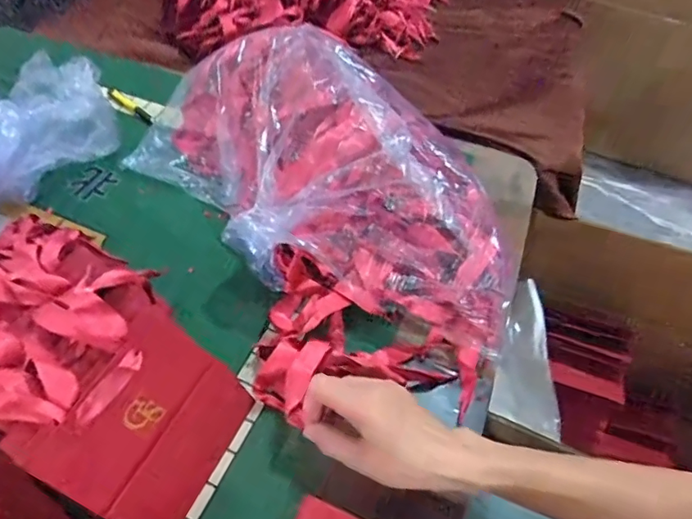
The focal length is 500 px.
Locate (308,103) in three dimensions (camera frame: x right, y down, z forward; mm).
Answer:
(-41, -171, 550)

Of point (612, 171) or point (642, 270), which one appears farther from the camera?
point (612, 171)

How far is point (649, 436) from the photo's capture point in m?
0.83

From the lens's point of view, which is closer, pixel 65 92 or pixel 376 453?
pixel 376 453

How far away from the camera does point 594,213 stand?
4.427 ft

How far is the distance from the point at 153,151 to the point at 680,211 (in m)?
1.27

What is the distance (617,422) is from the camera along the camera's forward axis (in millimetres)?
846

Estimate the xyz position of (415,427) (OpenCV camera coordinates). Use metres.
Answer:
(0.054, 0.130, 0.389)

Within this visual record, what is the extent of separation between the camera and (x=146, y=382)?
396mm

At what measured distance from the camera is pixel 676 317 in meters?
0.76

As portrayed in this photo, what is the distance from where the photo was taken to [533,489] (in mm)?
364

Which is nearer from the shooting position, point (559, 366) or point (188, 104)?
point (188, 104)

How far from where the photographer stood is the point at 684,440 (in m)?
0.81

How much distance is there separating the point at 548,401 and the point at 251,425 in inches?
19.19

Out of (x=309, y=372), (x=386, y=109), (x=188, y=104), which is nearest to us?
(x=309, y=372)

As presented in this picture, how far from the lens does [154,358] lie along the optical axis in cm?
40.1

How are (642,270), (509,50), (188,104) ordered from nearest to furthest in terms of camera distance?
(188,104) → (642,270) → (509,50)

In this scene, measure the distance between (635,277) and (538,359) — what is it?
0.19 meters

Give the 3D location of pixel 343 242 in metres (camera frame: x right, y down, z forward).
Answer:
(-0.003, -0.018, 0.538)

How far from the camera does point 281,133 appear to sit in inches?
21.77

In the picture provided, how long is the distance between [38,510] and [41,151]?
397mm

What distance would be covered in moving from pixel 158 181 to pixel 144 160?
0.04 metres

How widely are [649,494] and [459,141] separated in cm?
47.2
